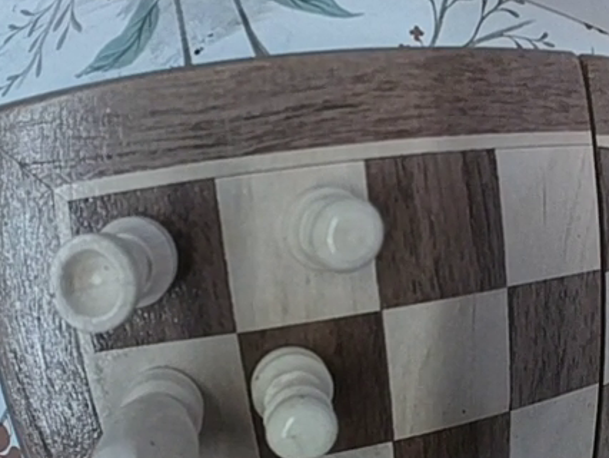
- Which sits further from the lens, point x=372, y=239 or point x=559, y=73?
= point x=559, y=73
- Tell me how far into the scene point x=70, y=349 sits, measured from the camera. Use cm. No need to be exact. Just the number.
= 9
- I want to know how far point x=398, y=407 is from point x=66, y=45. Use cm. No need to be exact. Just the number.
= 12
